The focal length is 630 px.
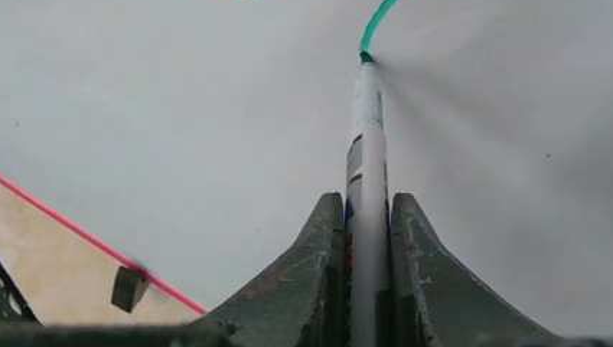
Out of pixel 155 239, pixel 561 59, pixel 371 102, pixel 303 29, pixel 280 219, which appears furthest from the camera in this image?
pixel 155 239

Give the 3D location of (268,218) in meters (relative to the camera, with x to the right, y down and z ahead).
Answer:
(-0.015, 0.018, 0.270)

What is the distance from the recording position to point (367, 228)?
11.4 centimetres

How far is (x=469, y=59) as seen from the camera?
16.1cm

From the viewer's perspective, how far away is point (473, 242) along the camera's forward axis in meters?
0.205

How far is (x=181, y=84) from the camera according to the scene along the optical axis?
0.241m

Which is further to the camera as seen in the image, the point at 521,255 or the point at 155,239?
the point at 155,239

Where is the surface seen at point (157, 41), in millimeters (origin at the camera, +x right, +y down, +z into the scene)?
(-53, -48, 231)

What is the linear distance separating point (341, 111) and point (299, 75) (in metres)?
0.018

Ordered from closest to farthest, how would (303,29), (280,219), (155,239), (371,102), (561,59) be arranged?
(561,59) < (371,102) < (303,29) < (280,219) < (155,239)

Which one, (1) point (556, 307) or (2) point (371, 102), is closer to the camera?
(2) point (371, 102)

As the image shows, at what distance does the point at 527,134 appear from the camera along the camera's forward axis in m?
0.166

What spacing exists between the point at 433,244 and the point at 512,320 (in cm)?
3.1

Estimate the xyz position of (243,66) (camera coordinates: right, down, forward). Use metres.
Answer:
(-0.021, -0.036, 0.214)

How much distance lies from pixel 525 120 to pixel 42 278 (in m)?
0.347

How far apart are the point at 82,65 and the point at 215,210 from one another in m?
0.084

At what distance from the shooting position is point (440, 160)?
191mm

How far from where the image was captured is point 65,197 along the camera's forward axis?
37.0 cm

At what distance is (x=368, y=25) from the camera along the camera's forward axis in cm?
17.3

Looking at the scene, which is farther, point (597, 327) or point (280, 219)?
point (280, 219)

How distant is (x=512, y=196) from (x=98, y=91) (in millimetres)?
182

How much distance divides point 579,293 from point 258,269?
0.157 meters

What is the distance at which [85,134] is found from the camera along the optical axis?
0.312m
